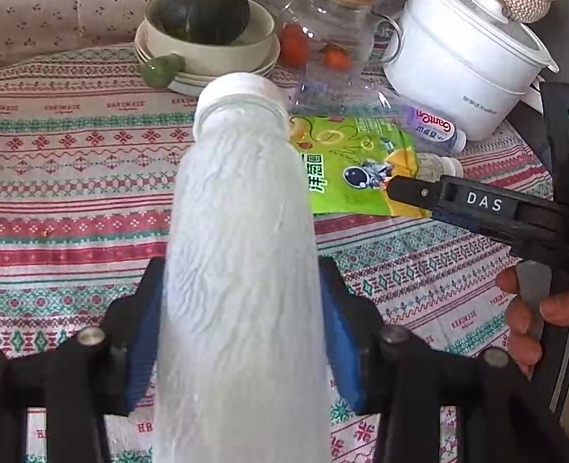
Input: How far away from the viewer does the point at (528, 180) sit? Use cm. Just the number.
Output: 48.8
Input: Find the distance between the bag located at (349, 171) and the camera. Use cm. Just the number.
Output: 29.3
Input: Let me know how far beyond the tall frosted white bottle located at (241, 218) the patterned tablecloth located at (50, 189) sits along the viewing direction. Use cm. Just the number.
Output: 16.6
Input: I need to know: is the point at (73, 315) nearer the camera than the point at (427, 302) is?
Output: yes
Input: How far is the tall frosted white bottle located at (241, 218) to the point at (73, 315)? Use cm. Just the number.
Output: 19.6
Input: What's the camera's distance to the point at (101, 76)? Use cm. Just the number.
Output: 34.4
